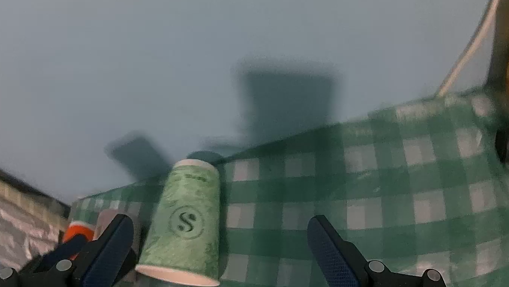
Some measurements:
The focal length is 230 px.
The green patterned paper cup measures 6.8 cm across.
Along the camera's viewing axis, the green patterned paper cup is 18.9 cm out.
